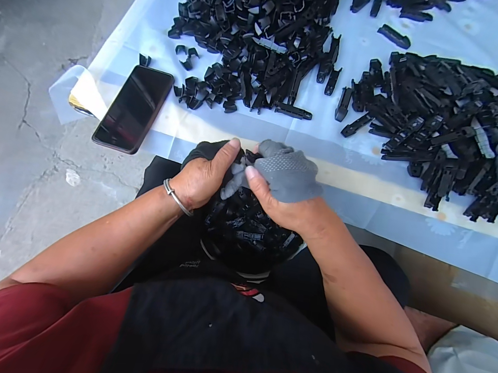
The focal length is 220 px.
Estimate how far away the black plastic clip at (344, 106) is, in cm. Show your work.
Opposite edges: (350, 87), (337, 121)
Real span ≈ 6.4 cm
Span in the image = √((350 - 337)² + (121 - 87)²) = 36 px
Depth = focal length · real span / span in the image = 220 · 6.4 / 36 = 39.1 cm
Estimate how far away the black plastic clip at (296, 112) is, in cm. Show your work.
Opposite edges: (274, 105), (312, 117)
Real span ≈ 6.9 cm
Span in the image = √((312 - 274)² + (117 - 105)²) = 40 px
Depth = focal length · real span / span in the image = 220 · 6.9 / 40 = 38.0 cm
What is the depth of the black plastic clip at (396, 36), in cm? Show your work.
Opposite edges: (379, 27), (410, 46)
Real span ≈ 7.3 cm
Span in the image = √((410 - 379)² + (46 - 27)²) = 36 px
Depth = focal length · real span / span in the image = 220 · 7.3 / 36 = 44.6 cm
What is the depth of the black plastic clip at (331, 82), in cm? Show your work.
Opposite edges: (336, 70), (326, 95)
Real span ≈ 5.0 cm
Span in the image = √((336 - 326)² + (95 - 70)²) = 27 px
Depth = focal length · real span / span in the image = 220 · 5.0 / 27 = 40.7 cm
